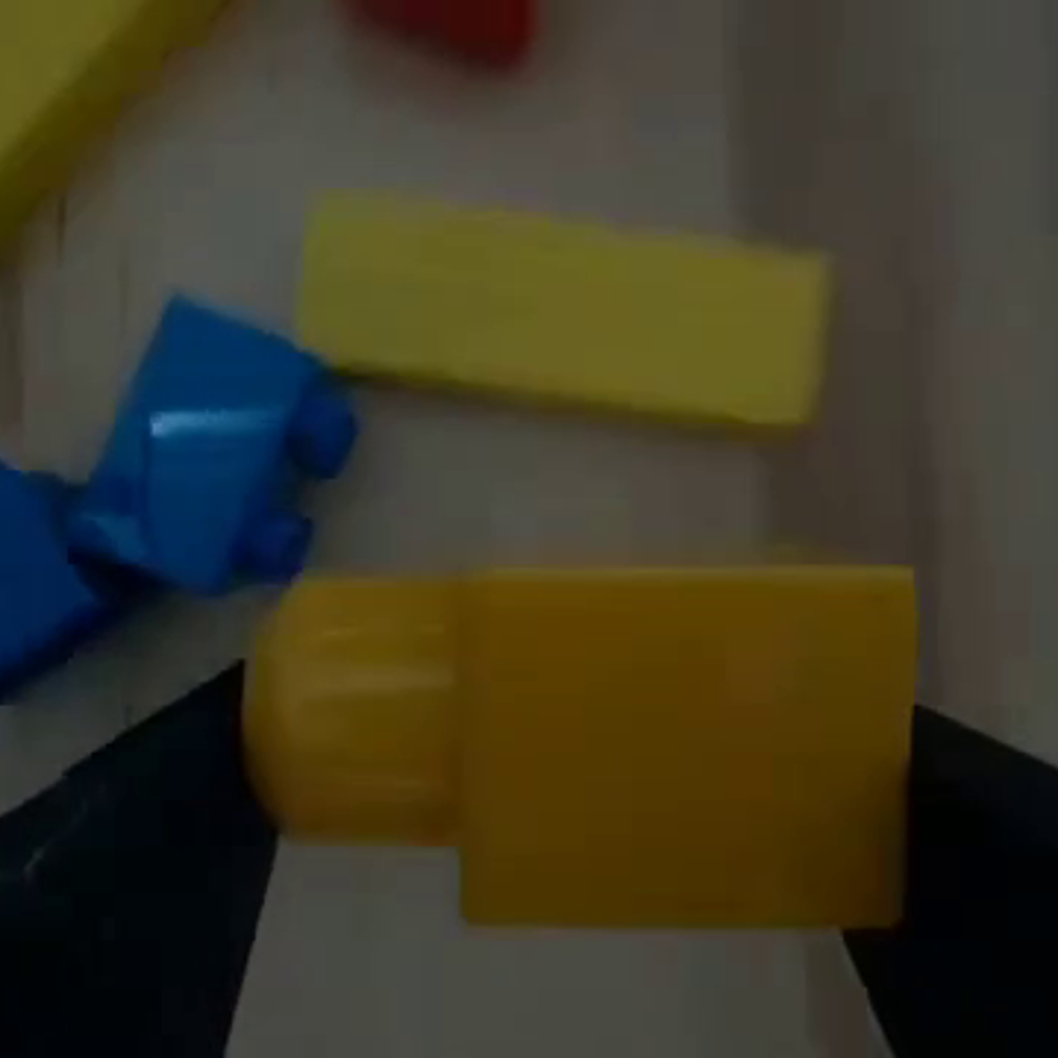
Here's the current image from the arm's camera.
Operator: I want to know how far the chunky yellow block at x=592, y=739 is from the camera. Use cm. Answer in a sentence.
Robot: From where the picture was taken, the chunky yellow block at x=592, y=739 is about 8.1 cm away.
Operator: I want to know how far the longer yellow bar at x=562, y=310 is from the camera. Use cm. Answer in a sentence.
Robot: From where the picture was taken, the longer yellow bar at x=562, y=310 is about 13.3 cm away.
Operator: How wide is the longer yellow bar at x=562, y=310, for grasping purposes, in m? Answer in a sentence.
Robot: Measured across, the longer yellow bar at x=562, y=310 comes to 0.026 m.
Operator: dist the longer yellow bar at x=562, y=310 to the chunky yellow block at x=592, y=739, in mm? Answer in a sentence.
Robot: The distance separating the longer yellow bar at x=562, y=310 and the chunky yellow block at x=592, y=739 is roughly 72 mm.
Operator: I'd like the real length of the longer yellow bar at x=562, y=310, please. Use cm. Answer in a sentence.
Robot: Along its longest axis, the longer yellow bar at x=562, y=310 measures 7.3 cm.
